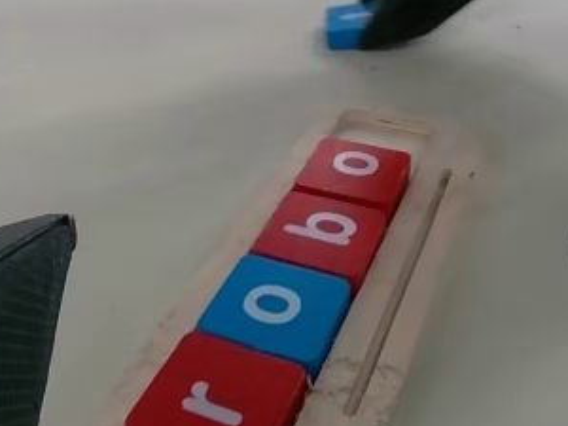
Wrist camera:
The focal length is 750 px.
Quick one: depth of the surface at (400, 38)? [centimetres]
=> About 31.5 cm
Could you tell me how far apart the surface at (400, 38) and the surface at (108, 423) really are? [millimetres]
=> About 217 mm
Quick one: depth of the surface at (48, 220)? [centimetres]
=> About 9.6 cm
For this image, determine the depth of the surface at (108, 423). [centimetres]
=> About 15.2 cm
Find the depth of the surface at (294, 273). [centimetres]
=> About 18.4 cm
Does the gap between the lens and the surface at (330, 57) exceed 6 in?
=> Yes
